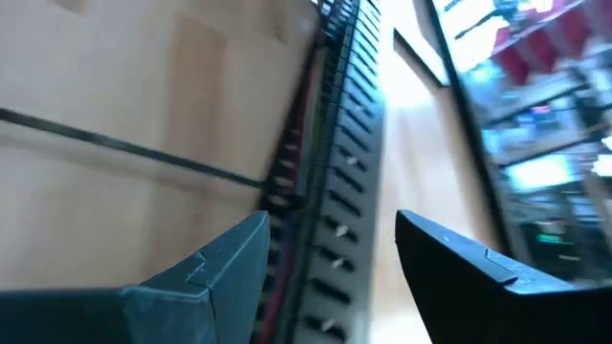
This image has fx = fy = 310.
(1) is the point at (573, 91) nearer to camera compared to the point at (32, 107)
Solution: No.
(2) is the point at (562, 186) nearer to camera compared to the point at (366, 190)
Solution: No.
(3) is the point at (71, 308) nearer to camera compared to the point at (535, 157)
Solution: Yes.
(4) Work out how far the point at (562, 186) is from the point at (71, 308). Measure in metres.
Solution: 3.15
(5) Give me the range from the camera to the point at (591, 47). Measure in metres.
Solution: 2.34
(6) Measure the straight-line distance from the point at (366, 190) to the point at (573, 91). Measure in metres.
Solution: 3.08
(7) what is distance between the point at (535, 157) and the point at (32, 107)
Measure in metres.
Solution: 3.20
